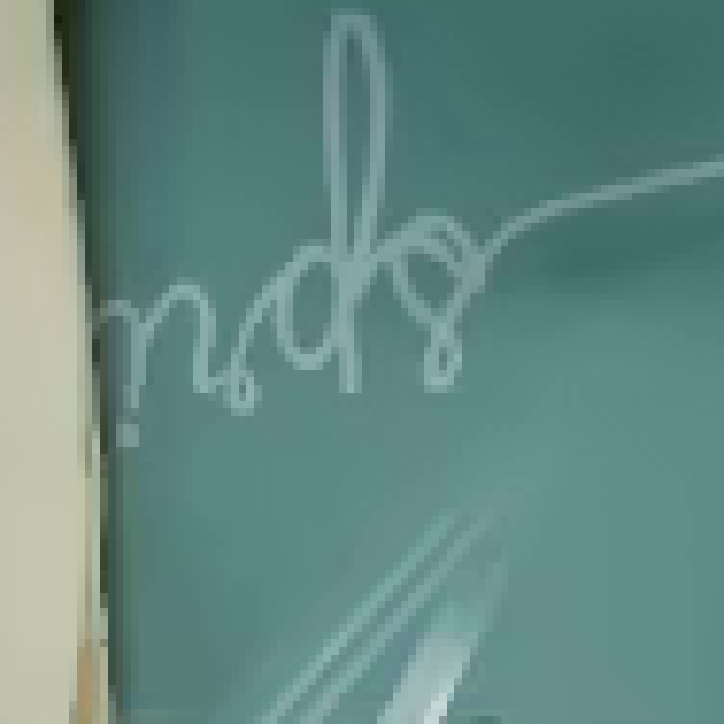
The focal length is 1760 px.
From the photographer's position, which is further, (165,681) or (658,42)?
(165,681)

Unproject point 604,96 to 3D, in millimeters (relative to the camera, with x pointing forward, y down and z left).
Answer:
(199, -29, -26)

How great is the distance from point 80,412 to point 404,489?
49 millimetres

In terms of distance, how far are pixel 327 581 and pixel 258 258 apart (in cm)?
4.8

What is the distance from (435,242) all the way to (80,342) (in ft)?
0.18

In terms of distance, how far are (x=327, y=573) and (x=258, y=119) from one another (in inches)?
2.56

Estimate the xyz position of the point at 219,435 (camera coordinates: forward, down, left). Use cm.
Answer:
(24.2, 1.0, 2.0)

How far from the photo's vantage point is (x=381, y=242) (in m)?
0.22

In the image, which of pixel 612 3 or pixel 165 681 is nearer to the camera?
pixel 612 3

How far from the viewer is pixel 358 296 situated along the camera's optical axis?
22.3 centimetres

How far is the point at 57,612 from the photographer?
268mm

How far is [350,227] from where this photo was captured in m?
0.22

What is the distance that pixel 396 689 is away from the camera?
0.25m

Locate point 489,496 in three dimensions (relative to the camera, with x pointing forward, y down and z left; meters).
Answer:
(0.227, 0.017, -0.016)

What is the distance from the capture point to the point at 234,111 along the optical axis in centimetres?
21.9

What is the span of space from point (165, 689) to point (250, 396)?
0.06m

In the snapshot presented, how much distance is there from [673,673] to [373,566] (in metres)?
0.04

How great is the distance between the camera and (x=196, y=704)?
266mm

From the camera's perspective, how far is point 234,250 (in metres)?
0.23

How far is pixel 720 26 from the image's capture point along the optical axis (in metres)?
0.19
